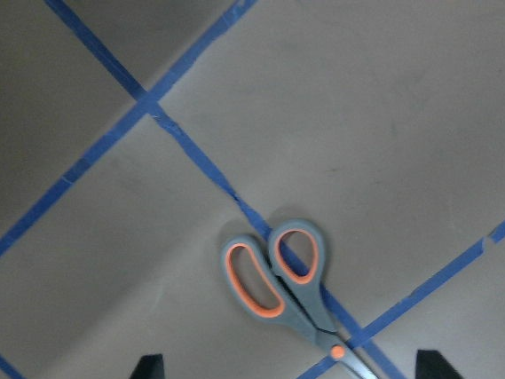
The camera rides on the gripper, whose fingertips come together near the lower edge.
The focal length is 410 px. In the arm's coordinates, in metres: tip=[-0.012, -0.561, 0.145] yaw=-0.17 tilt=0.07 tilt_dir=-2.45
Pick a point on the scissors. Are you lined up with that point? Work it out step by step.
Scissors: at (301, 310)
Going straight down, the gripper lands at: (281, 260)
Error right in the image ≈ 0.014 m
Error up in the image ≈ -0.041 m
Image right, in the arm's axes = (cos(yaw), sin(yaw)) = (cos(-0.17), sin(-0.17)) = (0.986, -0.169)
Image up, in the arm's axes = (-sin(yaw), cos(yaw)) = (0.169, 0.986)
Move = error right · image right + error up · image up = 0.014 · (0.986, -0.169) + (-0.041) · (0.169, 0.986) = (0.007, -0.043) m
Goal = tip + move = (-0.012, -0.561) + (0.007, -0.043) = (-0.005, -0.604) m
Length of the move = √(0.007² + (-0.043)²) = 0.044 m
Lined up (within 0.02 m)? 0.044 ≥ 0.02, so no
